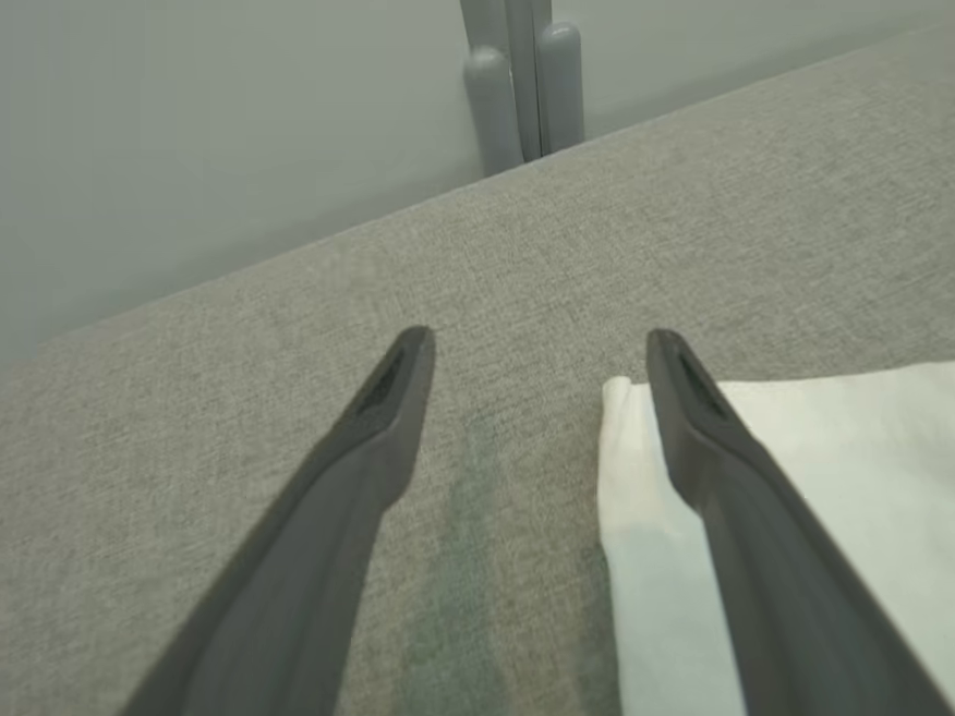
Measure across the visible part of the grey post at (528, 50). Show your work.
Actual size ≈ 10.2 cm
Edges: (467, 57), (580, 45)
Size in the image = √((580 − 467)² + (57 − 45)²) = 114 px
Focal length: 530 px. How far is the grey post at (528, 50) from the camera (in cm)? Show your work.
Distance from the camera = focal length × actual size ÷ size in the image = 530 × 10.2 ÷ 114 = 47.4 cm
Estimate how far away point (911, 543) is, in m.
0.111
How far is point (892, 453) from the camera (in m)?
0.121
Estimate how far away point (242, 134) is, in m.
0.415
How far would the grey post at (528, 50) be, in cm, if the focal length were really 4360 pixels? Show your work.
Distance from the camera = focal length × actual size ÷ size in the image = 4360 × 10.2 ÷ 114 = 390.1 cm
